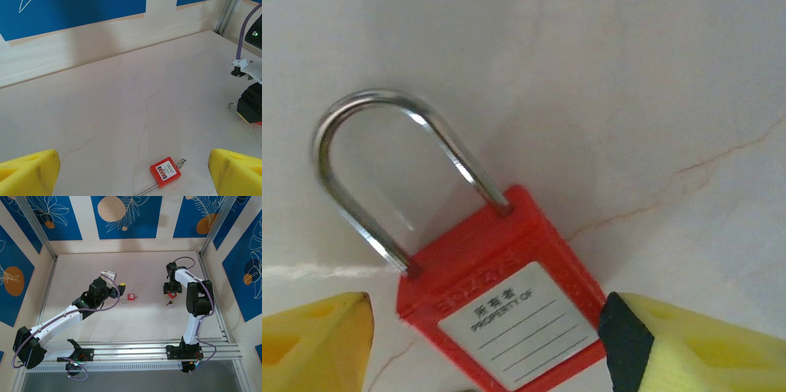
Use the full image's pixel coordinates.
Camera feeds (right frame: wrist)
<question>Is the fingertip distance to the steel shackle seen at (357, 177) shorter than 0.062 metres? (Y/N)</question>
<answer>Y</answer>
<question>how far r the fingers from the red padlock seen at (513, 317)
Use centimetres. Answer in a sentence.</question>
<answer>The straight-line distance between the gripper tips and the red padlock seen at (513, 317) is 0.6 centimetres.</answer>
